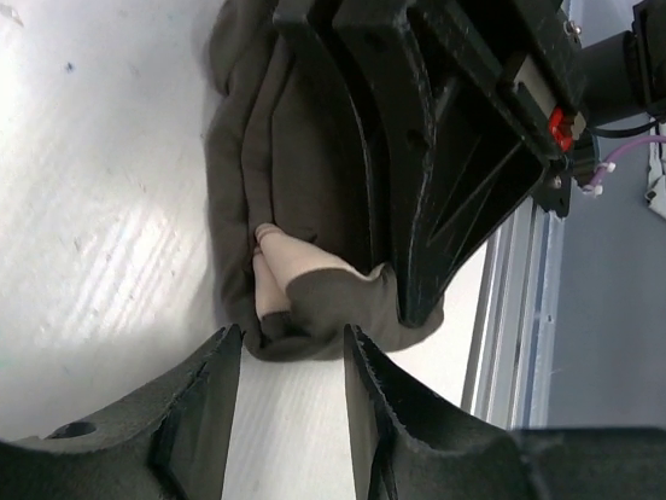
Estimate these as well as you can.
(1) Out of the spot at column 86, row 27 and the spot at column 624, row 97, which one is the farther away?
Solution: the spot at column 624, row 97
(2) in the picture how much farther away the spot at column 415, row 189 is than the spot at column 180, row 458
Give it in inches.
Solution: 2.9in
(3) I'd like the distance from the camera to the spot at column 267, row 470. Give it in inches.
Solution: 7.1in
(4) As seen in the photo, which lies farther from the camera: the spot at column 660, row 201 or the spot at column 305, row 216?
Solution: the spot at column 660, row 201
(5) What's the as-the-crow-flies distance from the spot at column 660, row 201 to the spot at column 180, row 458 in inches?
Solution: 26.0in
